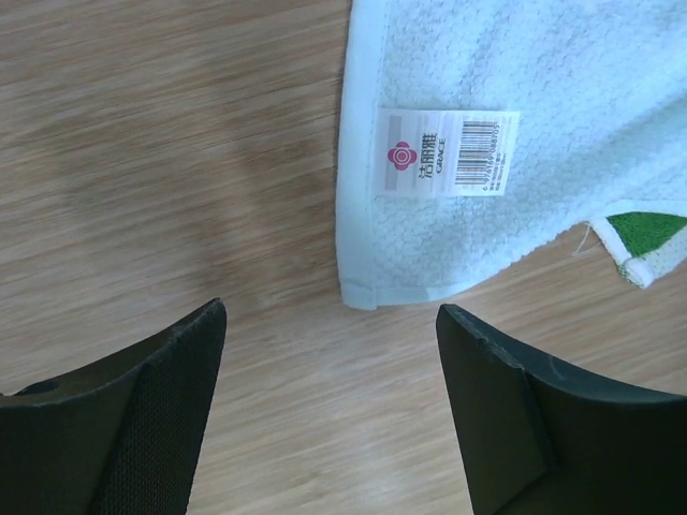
Give me the fingertip distance to the green towel near column 645, row 241. Report lengths in m. -> 0.134
What is the lateral distance, with direction, from the gripper tips to the white tag near column 433, row 152? Report lengths in m. Use signs: + is right. -> 0.035
